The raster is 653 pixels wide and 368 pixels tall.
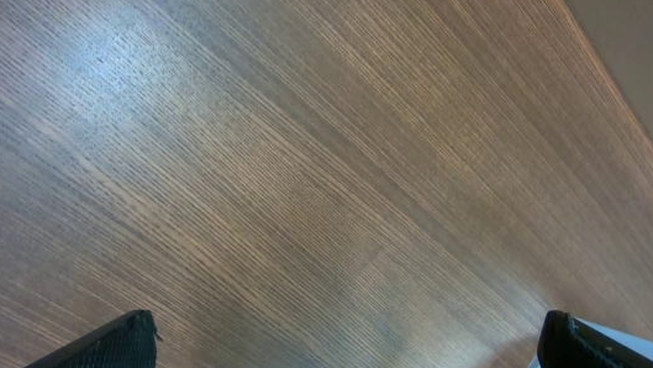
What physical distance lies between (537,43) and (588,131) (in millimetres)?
102

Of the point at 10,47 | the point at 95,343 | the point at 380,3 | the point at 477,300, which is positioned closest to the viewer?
the point at 95,343

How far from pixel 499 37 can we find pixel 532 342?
0.284 metres

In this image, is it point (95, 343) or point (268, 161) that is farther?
point (268, 161)

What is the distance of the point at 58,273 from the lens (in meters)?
0.255

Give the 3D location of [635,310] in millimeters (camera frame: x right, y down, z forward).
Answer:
(333, 137, 406)

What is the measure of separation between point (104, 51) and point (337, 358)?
0.880 ft

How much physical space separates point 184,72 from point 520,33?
0.925 ft

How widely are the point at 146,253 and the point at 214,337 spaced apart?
75mm

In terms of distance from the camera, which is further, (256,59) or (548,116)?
(548,116)

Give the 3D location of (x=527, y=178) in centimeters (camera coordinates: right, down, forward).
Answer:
(18.5, -0.5, 35.6)

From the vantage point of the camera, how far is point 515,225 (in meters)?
0.354

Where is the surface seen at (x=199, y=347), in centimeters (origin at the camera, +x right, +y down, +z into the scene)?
(-8.7, 11.3, 28.1)

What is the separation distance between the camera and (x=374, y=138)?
0.310m

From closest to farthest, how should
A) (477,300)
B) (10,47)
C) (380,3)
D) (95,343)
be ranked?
(95,343) → (10,47) → (380,3) → (477,300)

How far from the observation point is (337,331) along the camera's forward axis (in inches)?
12.19

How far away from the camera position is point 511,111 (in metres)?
0.347

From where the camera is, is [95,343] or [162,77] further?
[162,77]

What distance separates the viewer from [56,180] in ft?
0.827

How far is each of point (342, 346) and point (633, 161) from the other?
1.157 feet

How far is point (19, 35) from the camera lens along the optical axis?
24.3 cm

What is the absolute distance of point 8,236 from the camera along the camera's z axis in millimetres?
246

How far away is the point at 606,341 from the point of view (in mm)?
72
